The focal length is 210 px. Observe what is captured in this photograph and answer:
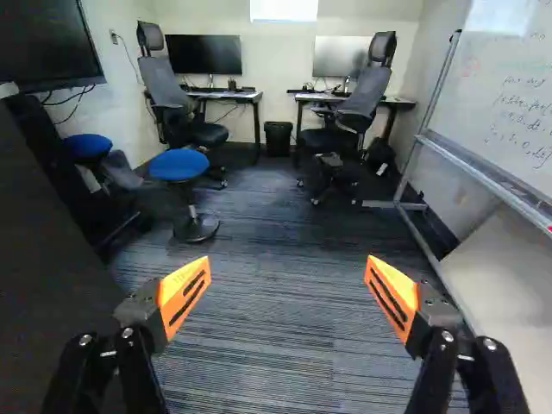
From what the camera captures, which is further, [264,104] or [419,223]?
[264,104]

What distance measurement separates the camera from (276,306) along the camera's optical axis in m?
1.082

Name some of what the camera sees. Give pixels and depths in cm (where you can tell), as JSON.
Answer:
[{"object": "blue stool", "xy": [180, 164], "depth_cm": 114.9}, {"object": "whiteboard", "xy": [518, 94]}]

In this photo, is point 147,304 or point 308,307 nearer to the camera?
point 147,304

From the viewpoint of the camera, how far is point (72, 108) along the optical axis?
1.485m

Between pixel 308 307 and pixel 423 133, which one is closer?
pixel 308 307

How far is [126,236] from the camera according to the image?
4.726 ft

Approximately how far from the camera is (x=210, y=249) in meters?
1.384

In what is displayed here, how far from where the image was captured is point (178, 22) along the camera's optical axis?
2217 mm

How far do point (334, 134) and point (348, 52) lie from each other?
1112mm

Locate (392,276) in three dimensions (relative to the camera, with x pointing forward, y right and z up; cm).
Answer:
(14.6, 7.8, -4.4)

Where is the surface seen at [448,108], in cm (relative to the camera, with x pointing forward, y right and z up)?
(117.9, 96.0, 62.7)

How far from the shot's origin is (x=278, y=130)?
102.09 inches

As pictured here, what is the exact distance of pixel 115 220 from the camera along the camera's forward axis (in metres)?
1.381

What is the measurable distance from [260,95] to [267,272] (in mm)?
2158

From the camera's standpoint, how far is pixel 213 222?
149.9 cm

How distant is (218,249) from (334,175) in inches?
52.21

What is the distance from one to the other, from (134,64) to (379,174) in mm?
2827
